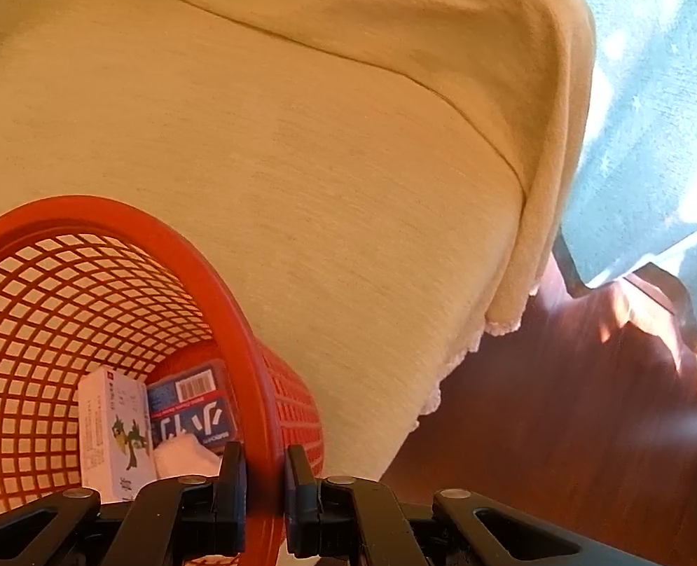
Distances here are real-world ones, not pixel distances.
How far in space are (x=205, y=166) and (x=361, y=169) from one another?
0.130 m

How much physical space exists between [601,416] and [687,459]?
0.219m

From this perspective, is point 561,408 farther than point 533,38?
Yes

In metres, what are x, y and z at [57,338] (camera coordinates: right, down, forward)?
(-0.135, 0.025, 0.219)

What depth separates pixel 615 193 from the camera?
606 millimetres

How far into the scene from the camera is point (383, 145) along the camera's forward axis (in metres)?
0.446

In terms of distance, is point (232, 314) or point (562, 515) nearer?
point (232, 314)

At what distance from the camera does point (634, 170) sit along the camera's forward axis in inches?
21.97

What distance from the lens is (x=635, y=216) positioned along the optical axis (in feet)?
1.901

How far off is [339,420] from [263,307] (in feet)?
0.325

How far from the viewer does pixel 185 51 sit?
0.472 metres

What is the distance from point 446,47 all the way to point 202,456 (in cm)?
37.9

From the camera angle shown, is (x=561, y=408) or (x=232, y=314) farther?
(x=561, y=408)

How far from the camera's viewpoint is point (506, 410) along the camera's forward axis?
0.762m

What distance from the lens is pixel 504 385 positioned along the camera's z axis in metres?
0.774

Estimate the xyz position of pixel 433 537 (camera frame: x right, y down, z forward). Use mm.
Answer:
(17, 45, 86)

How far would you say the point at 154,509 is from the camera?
80mm

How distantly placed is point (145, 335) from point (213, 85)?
0.971 feet

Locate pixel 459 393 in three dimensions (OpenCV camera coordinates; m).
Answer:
(0.169, 0.160, 0.763)

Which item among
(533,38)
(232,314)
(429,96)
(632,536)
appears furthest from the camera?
(632,536)

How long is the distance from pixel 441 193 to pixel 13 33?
496 mm

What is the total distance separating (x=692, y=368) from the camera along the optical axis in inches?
32.11

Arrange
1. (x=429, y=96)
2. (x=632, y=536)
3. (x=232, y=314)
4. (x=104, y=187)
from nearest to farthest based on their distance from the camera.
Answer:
(x=232, y=314)
(x=104, y=187)
(x=429, y=96)
(x=632, y=536)
